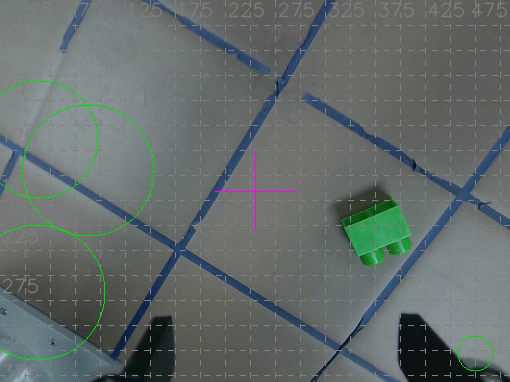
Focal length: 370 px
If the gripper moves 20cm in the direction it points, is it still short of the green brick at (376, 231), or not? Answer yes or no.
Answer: yes
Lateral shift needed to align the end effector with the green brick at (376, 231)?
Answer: right: 11.6cm
